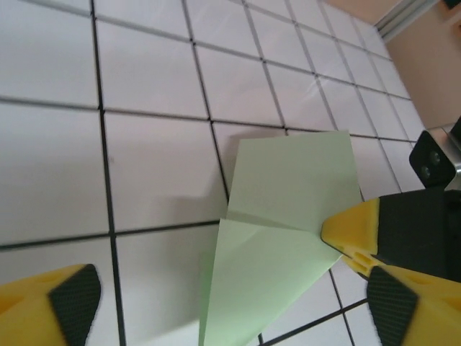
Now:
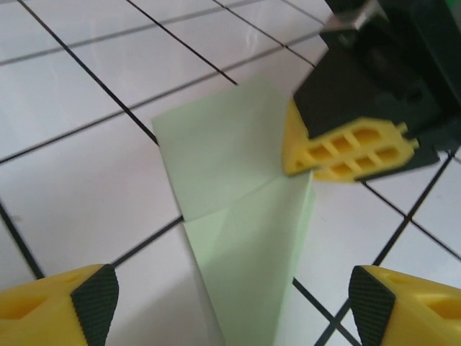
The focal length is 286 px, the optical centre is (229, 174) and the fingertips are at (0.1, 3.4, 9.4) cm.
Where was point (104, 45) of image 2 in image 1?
[221, 57]
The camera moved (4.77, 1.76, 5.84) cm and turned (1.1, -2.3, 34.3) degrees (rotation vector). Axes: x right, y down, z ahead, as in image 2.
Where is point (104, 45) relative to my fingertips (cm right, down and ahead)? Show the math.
In image 1: (221, 57)
Lens distortion: small
Without the rotation = (221, 57) rotated by (-1.1, 2.3, -34.3) degrees = (170, 85)
Parallax in x = 170 - 104 = 66 px
Pixels from centre = 170 - 229 = -59 px
Depth = (focal length × move right - pixels from centre × move ahead) / parallax = (286 × 4.77 - (-59) × 5.84) / 66 = (1364.22 - (-344.56)) / 66 = 1708.78 / 66 = 25.9 cm
Right of the camera ≈ -11.4 cm
Down from the camera ≈ -11.8 cm
From the fingertips = (right, down, depth) - fingertips = (-11.4, -11.8, 25.9) - (0.1, 3.4, 9.4) = (-11.5, -15.2, 16.5) cm
Would closing now pinch that exact spot? no
